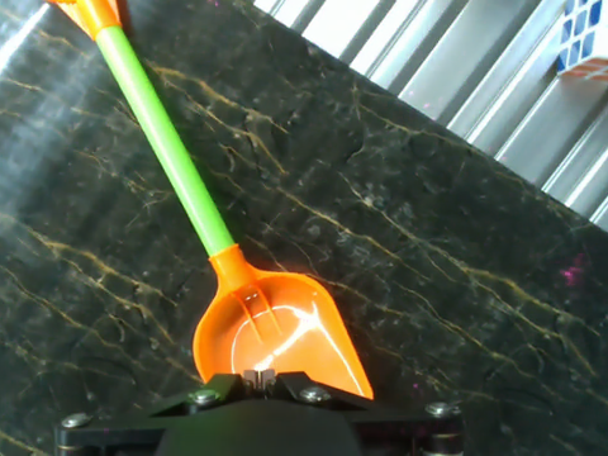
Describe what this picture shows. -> An orange and green toy shovel lies on a dark, veined surface in front of a black gripper, with a ridged silvery surface and part of a patterned blue and white object at the upper right.
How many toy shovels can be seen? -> There is one toy shovel.
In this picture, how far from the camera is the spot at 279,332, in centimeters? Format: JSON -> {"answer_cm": 40.8}
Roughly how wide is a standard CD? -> About 12 centimetres
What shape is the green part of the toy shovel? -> A long, straight rod
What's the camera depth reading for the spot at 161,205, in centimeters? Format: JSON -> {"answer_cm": 40.6}
